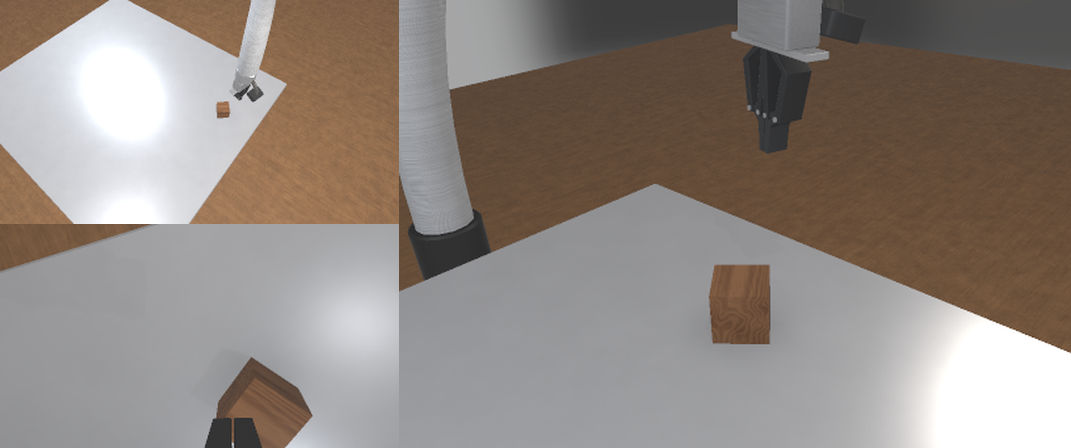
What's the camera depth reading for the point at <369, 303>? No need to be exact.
Approximately 241 mm.
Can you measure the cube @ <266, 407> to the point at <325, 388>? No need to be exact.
Approximately 83 mm.
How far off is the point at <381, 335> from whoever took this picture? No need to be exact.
Approximately 245 mm.
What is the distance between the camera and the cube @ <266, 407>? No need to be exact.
Approximately 215 mm.
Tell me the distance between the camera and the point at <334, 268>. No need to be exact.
Approximately 239 mm.
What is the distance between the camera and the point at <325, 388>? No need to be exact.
Approximately 261 mm.
